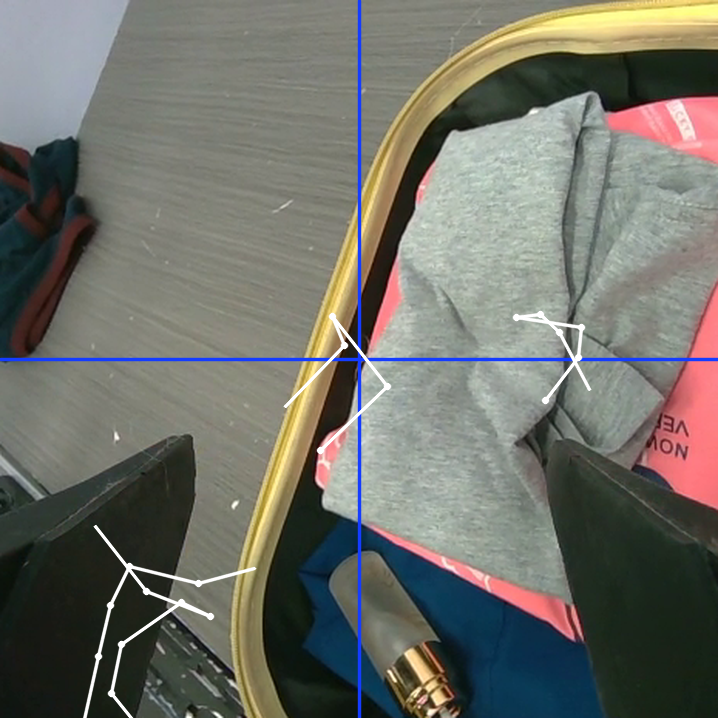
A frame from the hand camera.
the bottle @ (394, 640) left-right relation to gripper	right
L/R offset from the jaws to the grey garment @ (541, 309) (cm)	7.4 to the right
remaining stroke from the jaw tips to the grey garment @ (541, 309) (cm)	11.3
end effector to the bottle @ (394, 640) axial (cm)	1.7
